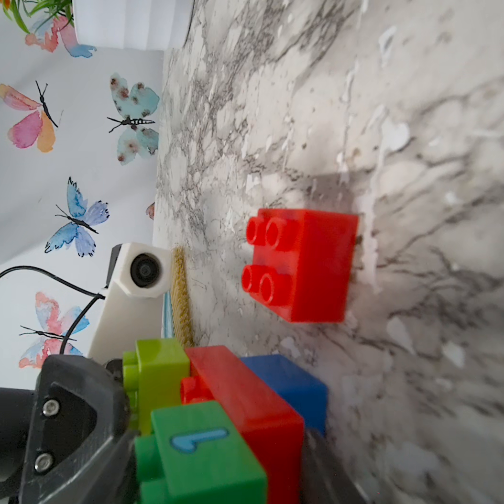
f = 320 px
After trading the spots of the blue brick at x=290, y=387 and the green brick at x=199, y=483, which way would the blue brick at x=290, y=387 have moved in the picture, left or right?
Left.
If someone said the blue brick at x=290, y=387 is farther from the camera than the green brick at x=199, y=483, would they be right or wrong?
Right.
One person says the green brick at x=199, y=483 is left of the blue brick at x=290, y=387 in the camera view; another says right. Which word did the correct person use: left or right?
Left.
